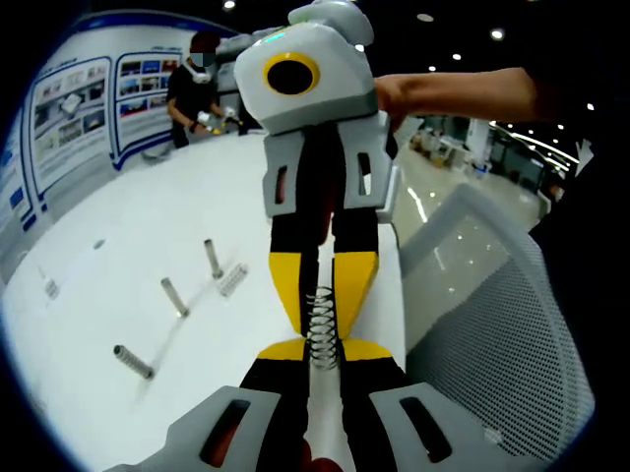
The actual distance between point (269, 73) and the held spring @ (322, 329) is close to 13.5 cm.
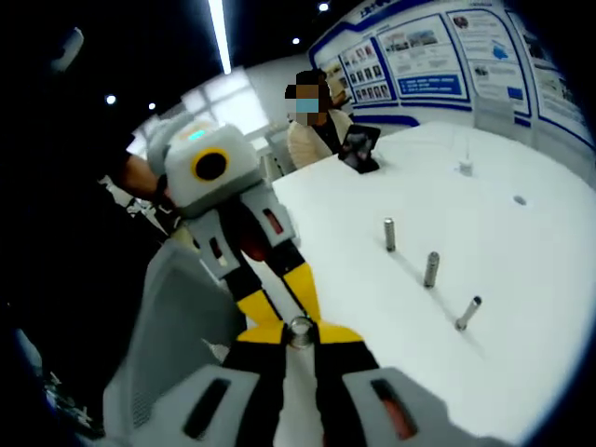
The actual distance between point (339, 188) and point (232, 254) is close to 42.9 cm.
